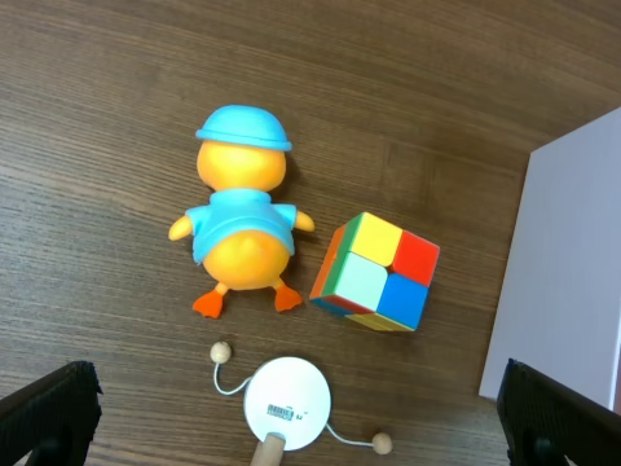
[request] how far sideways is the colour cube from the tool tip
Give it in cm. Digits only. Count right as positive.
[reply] +3.7
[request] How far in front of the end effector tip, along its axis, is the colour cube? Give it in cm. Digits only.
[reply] 11.4
